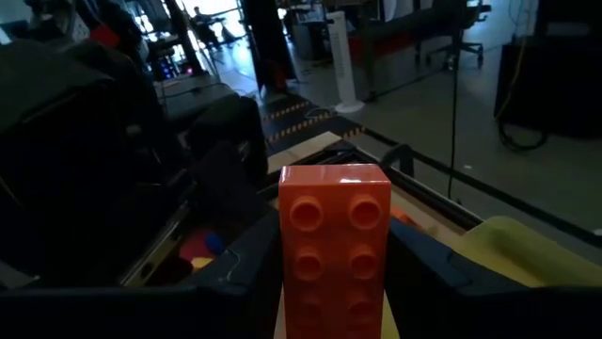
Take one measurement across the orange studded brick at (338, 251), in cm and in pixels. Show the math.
Actual size ≈ 3.0 cm
Opposite edges: (283, 251), (386, 251)
Apparent size = 386 - 283 = 103 px
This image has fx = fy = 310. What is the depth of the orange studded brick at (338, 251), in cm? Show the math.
Distance from the camera = focal length × actual size / apparent size = 310 × 3.0 / 103 = 9.0 cm
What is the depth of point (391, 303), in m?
0.09
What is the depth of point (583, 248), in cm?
134.1
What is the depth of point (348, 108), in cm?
313.7
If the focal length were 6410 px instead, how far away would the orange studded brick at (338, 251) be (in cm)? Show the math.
Distance from the camera = focal length × actual size / apparent size = 6410 × 3.0 / 103 = 186.7 cm
